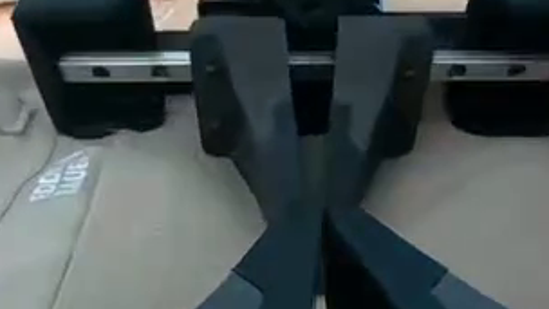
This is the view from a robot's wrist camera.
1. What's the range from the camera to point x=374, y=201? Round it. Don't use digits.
Eight inches
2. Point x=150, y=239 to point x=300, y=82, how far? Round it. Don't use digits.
Three inches
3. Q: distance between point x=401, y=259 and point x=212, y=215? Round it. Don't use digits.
Five inches
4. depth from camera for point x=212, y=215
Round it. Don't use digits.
Eight inches
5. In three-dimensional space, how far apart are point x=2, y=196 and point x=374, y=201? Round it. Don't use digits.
Five inches
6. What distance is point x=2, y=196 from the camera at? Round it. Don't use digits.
Nine inches
